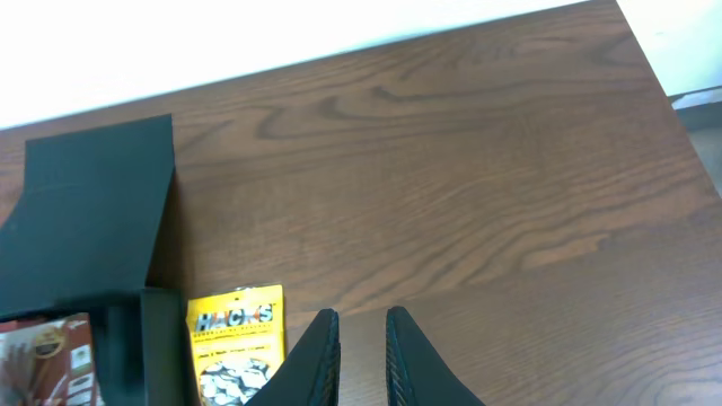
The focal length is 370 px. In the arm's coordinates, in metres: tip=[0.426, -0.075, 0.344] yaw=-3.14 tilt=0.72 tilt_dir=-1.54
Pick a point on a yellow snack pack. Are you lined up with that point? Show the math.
Yellow snack pack: at (234, 320)
Going straight down, the gripper lands at: (365, 317)
Error right in the image ≈ -0.152 m
Error up in the image ≈ -0.005 m
Image right, in the arm's axes = (cos(yaw), sin(yaw)) = (cos(-3.14), sin(-3.14)) = (-1.000, -0.002)
Image up, in the arm's axes = (-sin(yaw), cos(yaw)) = (0.002, -1.000)
Move = error right · image right + error up · image up = -0.152 · (-1.000, -0.002) + (-0.005) · (0.002, -1.000) = (0.152, 0.005) m
New position = tip + move = (0.426, -0.075) + (0.152, 0.005) = (0.578, -0.070) m
Length of the move = √(0.152² + 0.005²) = 0.152 m
Lined up (within 0.02 m)? 0.152 ≥ 0.02, so no
